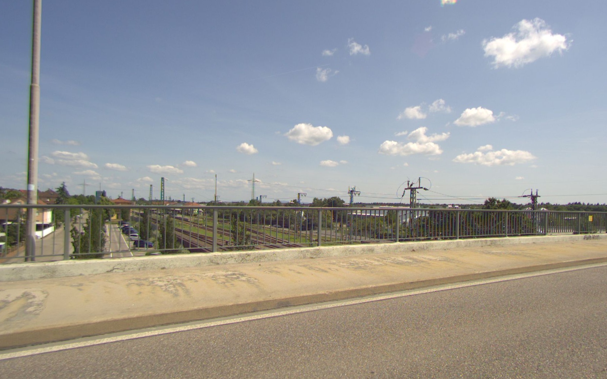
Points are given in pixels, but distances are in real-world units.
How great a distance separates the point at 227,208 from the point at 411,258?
427 cm

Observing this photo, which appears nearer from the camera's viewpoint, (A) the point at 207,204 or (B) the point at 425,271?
(B) the point at 425,271

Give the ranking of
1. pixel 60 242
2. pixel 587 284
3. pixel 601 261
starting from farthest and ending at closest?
pixel 601 261 > pixel 587 284 > pixel 60 242

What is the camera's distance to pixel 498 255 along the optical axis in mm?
8798

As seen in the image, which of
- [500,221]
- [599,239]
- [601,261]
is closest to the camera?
[601,261]

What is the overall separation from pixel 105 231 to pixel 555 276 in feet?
28.8

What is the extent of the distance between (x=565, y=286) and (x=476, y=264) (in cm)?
162

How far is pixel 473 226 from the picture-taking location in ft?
37.8

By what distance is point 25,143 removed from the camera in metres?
6.00

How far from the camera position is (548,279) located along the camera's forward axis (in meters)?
6.91

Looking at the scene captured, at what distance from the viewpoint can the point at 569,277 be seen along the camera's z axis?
23.4 feet

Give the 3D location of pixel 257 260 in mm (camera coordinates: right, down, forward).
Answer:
(-950, 1418, 7343)

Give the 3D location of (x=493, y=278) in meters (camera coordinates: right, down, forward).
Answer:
(3.68, 1.67, 6.83)

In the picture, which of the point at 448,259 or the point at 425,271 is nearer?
the point at 425,271

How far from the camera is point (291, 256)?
311 inches

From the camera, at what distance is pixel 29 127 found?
601 cm

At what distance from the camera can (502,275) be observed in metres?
7.23

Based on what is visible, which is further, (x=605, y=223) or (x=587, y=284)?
(x=605, y=223)

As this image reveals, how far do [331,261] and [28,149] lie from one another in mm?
5792

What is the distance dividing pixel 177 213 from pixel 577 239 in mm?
14364

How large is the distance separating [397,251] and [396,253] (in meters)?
0.33

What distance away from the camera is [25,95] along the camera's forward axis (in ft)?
19.6

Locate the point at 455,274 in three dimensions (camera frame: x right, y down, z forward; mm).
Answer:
(2943, 1578, 6826)
